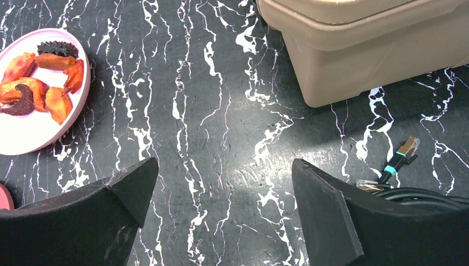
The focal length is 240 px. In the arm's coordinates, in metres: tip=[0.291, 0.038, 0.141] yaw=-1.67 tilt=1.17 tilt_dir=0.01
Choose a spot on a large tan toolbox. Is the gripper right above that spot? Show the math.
Large tan toolbox: at (349, 56)
Spot straight below the gripper: (256, 182)
Error right in the image ≈ 0.086 m
Error up in the image ≈ 0.073 m
Image right, in the arm's axes = (cos(yaw), sin(yaw)) = (cos(-1.67), sin(-1.67)) = (-0.099, -0.995)
Image up, in the arm's axes = (-sin(yaw), cos(yaw)) = (0.995, -0.099)
Move = error right × image right + error up × image up = 0.086 × (-0.099, -0.995) + 0.073 × (0.995, -0.099) = (0.064, -0.093) m
Goal = tip + move = (0.291, 0.038) + (0.064, -0.093) = (0.355, -0.055) m
Length of the move = √(0.064² + (-0.093)²) = 0.113 m
Lined up (within 0.02 m)? 0.113 ≥ 0.02, so no
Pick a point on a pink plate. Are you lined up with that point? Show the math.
Pink plate: at (30, 131)
Spot straight below the gripper: (256, 182)
Error right in the image ≈ -0.338 m
Error up in the image ≈ 0.084 m
Image right, in the arm's axes = (cos(yaw), sin(yaw)) = (cos(-1.67), sin(-1.67)) = (-0.099, -0.995)
Image up, in the arm's axes = (-sin(yaw), cos(yaw)) = (0.995, -0.099)
Move = error right × image right + error up × image up = -0.338 × (-0.099, -0.995) + 0.084 × (0.995, -0.099) = (0.117, 0.328) m
Goal = tip + move = (0.291, 0.038) + (0.117, 0.328) = (0.408, 0.366) m
Length of the move = √(0.117² + 0.328²) = 0.348 m
Lined up (within 0.02 m)? 0.348 ≥ 0.02, so no
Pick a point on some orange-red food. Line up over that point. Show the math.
Orange-red food: at (21, 65)
Spot straight below the gripper: (256, 182)
Error right in the image ≈ -0.356 m
Error up in the image ≈ 0.188 m
Image right, in the arm's axes = (cos(yaw), sin(yaw)) = (cos(-1.67), sin(-1.67)) = (-0.099, -0.995)
Image up, in the arm's axes = (-sin(yaw), cos(yaw)) = (0.995, -0.099)
Move = error right × image right + error up × image up = -0.356 × (-0.099, -0.995) + 0.188 × (0.995, -0.099) = (0.222, 0.336) m
Goal = tip + move = (0.291, 0.038) + (0.222, 0.336) = (0.513, 0.374) m
Length of the move = √(0.222² + 0.336²) = 0.403 m
Lined up before the move (within 0.02 m)? 0.403 ≥ 0.02, so no
